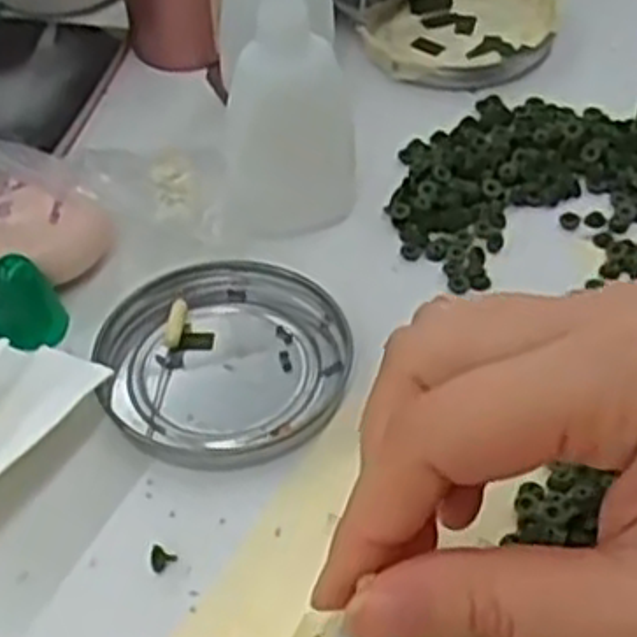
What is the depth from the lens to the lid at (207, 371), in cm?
34.9
